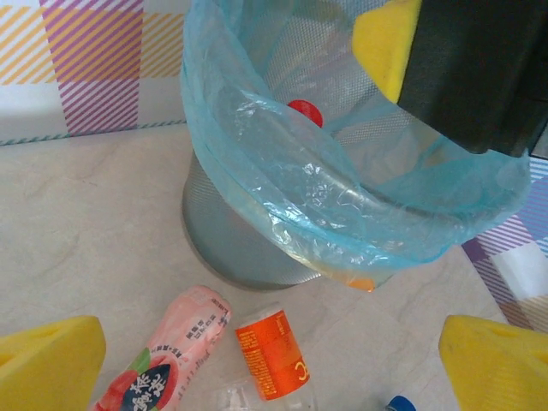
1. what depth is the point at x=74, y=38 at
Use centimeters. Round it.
The point at x=74, y=38 sits about 33 cm away.
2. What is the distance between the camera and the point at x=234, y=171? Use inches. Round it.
7 in.
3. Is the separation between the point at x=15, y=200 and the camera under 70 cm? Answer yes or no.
Yes.
